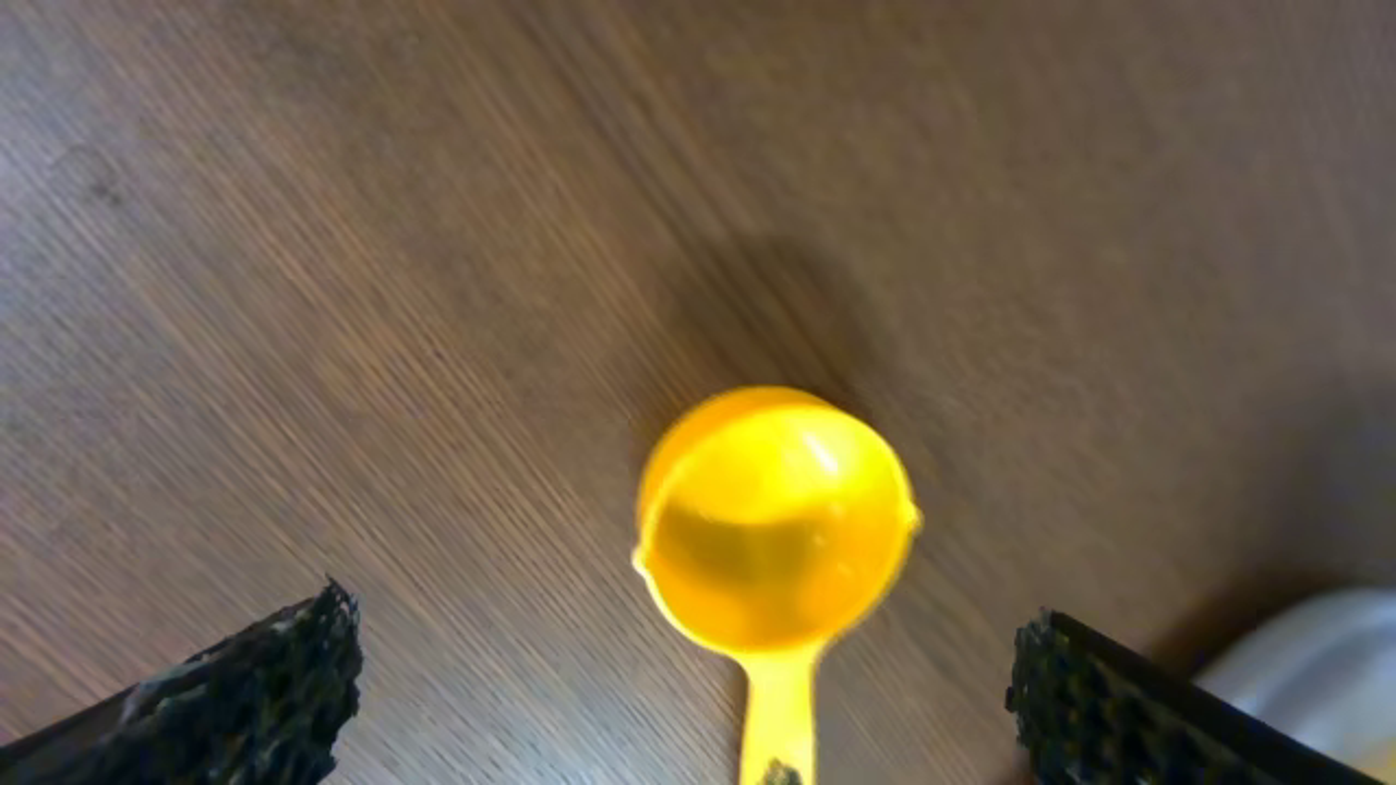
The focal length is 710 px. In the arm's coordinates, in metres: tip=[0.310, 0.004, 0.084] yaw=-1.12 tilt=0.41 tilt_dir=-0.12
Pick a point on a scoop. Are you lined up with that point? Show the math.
Scoop: pixel (777, 509)
Where the gripper would land: (611, 480)
Gap right in the picture ≈ 0.044 m
Gap up in the picture ≈ -0.008 m
Picture right, in the arm's axes = (cos(yaw), sin(yaw)) = (cos(-1.12), sin(-1.12)) = (0.436, -0.900)
Picture up, in the arm's axes = (-sin(yaw), cos(yaw)) = (0.900, 0.436)
Move = gap right · picture right + gap up · picture up = 0.044 · (0.436, -0.900) + (-0.008) · (0.900, 0.436) = (0.012, -0.043) m
New position = tip + move = (0.310, 0.004) + (0.012, -0.043) = (0.322, -0.039) m
Distance to move = √(0.012² + (-0.043)²) = 0.045 m
Lined up (within 0.02 m)? 0.045 ≥ 0.02, so no
